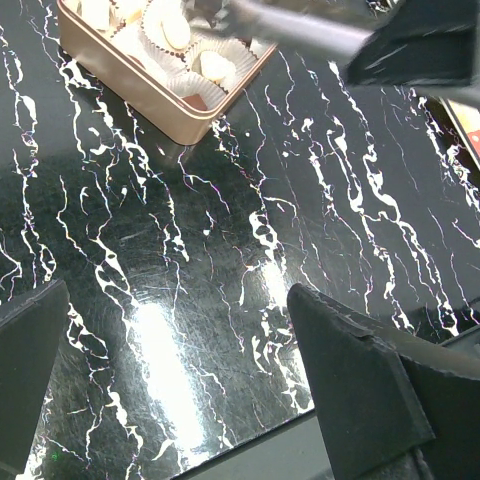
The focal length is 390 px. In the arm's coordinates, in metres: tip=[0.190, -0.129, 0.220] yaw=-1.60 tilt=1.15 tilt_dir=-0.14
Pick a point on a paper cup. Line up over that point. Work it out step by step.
Paper cup: at (189, 84)
Spot straight below the gripper: (119, 325)
Gap right in the image ~ 0.054 m
Gap up in the image ~ 0.241 m
Image right, in the arm's axes = (cos(yaw), sin(yaw)) = (cos(-1.60), sin(-1.60)) = (-0.029, -1.000)
Image up, in the arm's axes = (-sin(yaw), cos(yaw)) = (1.000, -0.029)
Move = gap right * image right + gap up * image up = 0.054 * (-0.029, -1.000) + 0.241 * (1.000, -0.029) = (0.239, -0.061) m
Goal = tip + move = (0.190, -0.129) + (0.239, -0.061) = (0.429, -0.190) m
Distance to move = sqrt(0.239**2 + (-0.061)**2) = 0.247 m
Lined up before the move (within 0.02 m)? 0.247 >= 0.02, so no
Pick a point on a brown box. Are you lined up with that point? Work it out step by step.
Brown box: at (185, 124)
Spot straight below the gripper: (119, 325)
Gap right in the image ~ 0.048 m
Gap up in the image ~ 0.186 m
Image right, in the arm's axes = (cos(yaw), sin(yaw)) = (cos(-1.60), sin(-1.60)) = (-0.029, -1.000)
Image up, in the arm's axes = (-sin(yaw), cos(yaw)) = (1.000, -0.029)
Move = gap right * image right + gap up * image up = 0.048 * (-0.029, -1.000) + 0.186 * (1.000, -0.029) = (0.185, -0.053) m
Goal = tip + move = (0.190, -0.129) + (0.185, -0.053) = (0.375, -0.182) m
Distance to move = sqrt(0.185**2 + (-0.053)**2) = 0.192 m
Lined up (within 0.02 m)? 0.192 >= 0.02, so no
